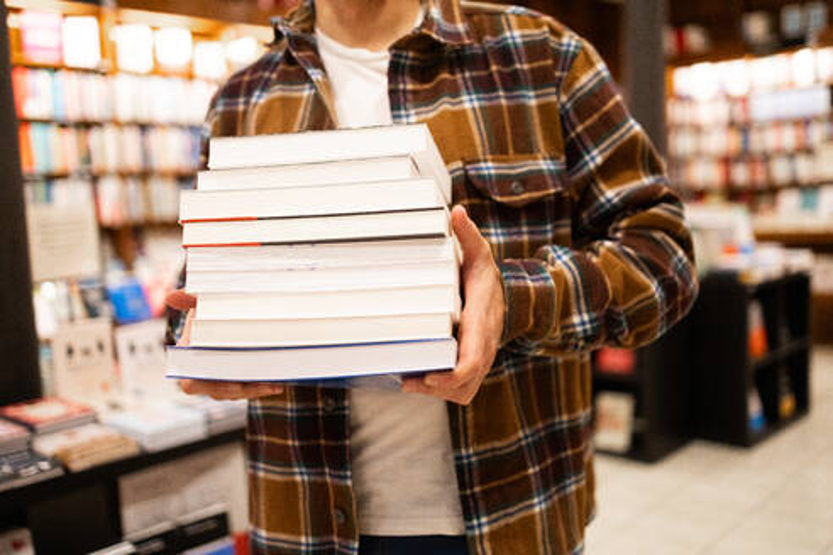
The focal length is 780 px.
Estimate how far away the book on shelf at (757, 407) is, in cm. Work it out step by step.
Opposite edges: (753, 387), (755, 433)
True size ≈ 26.0 cm
Apparent size = √((755 - 753)² + (433 - 387)²) = 46 px
Depth = focal length · true size / apparent size = 780 · 26.0 / 46 = 440.9 cm
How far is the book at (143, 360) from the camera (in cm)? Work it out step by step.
Opposite edges: (135, 323), (150, 398)
True size ≈ 22.1 cm
Apparent size = √((150 - 135)² + (398 - 323)²) = 76 px
Depth = focal length · true size / apparent size = 780 · 22.1 / 76 = 226.8 cm
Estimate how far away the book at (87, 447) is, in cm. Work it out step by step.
Opposite edges: (33, 441), (140, 450)
True size ≈ 24.0 cm
Apparent size = √((140 - 33)² + (450 - 441)²) = 107 px
Depth = focal length · true size / apparent size = 780 · 24.0 / 107 = 175.0 cm
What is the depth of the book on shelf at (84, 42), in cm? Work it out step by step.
Opposite edges: (82, 16), (82, 68)
True size ≈ 36.2 cm
Apparent size = 68 - 16 = 52 px
Depth = focal length · true size / apparent size = 780 · 36.2 / 52 = 543.0 cm
